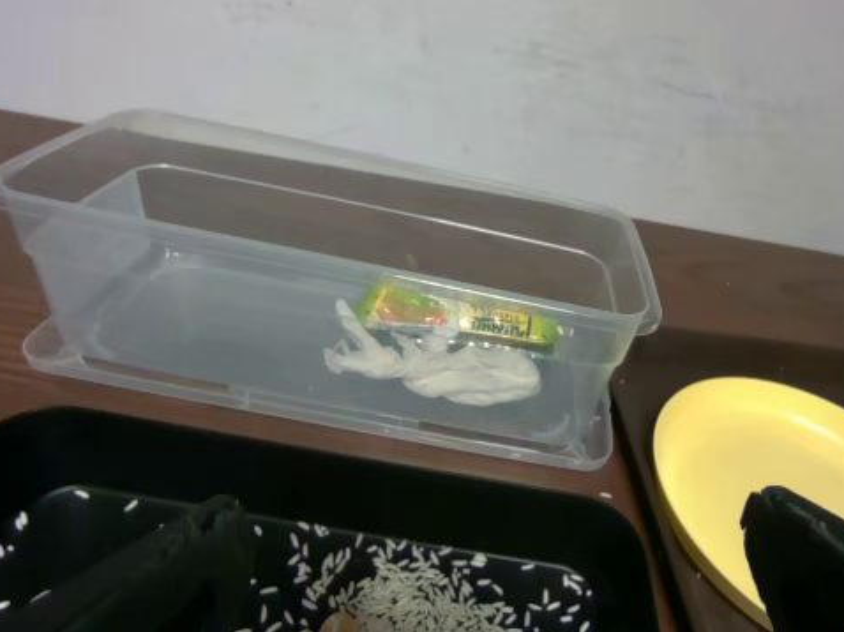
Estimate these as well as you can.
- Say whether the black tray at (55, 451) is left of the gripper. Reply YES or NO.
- YES.
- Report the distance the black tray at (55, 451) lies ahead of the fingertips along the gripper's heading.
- The black tray at (55, 451) is 4.6 inches ahead.
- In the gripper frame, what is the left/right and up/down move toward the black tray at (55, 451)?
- Shift 7.2 inches to the left and 3.2 inches down.
